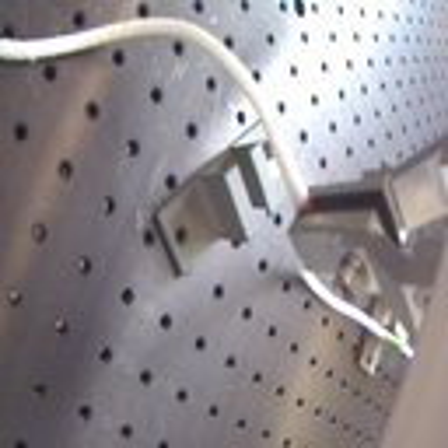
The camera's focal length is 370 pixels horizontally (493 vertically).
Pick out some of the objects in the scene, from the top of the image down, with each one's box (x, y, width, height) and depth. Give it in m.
1. metal bracket: [154, 126, 126, 150]; 0.177 m
2. white cable: [301, 270, 112, 87]; 0.251 m
3. metal bracket: [360, 298, 32, 76]; 0.301 m

